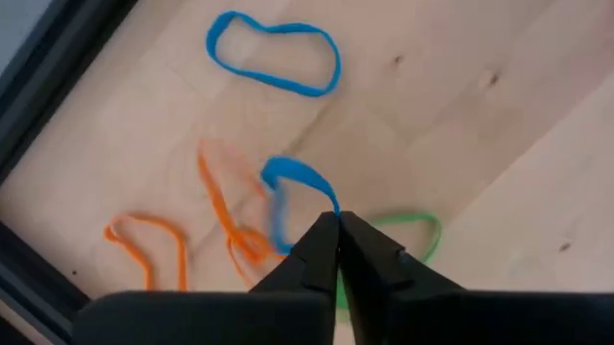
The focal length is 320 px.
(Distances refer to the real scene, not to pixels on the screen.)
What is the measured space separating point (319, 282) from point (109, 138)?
0.172 m

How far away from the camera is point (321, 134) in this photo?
0.560ft

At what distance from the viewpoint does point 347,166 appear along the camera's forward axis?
0.172m

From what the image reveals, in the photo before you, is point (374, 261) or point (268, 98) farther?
point (268, 98)

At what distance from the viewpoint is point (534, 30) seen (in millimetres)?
155

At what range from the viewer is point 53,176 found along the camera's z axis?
0.187 m

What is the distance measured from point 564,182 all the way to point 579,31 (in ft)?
0.247

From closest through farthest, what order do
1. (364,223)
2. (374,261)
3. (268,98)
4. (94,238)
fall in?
(374,261) → (364,223) → (268,98) → (94,238)

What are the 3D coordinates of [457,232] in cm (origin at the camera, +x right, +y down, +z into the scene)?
(8.3, 3.3, 17.2)

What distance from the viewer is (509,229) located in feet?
0.557

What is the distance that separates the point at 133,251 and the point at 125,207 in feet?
0.089

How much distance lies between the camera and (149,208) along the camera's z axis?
18.5cm

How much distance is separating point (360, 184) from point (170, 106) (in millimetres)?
114

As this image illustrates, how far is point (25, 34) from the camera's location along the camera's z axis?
0.173 m

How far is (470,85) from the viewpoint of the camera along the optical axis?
6.34 inches

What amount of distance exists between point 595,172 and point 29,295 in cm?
32.5

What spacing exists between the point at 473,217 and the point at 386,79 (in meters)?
0.088

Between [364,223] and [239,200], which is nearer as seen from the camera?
[364,223]

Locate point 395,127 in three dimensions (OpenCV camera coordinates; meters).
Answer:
(0.047, -0.024, 0.167)

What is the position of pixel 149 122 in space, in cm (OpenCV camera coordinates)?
(-8.9, -2.8, 17.7)

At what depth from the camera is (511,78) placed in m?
0.159

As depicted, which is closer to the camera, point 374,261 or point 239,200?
point 374,261

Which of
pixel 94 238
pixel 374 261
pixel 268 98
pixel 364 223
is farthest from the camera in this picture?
pixel 94 238
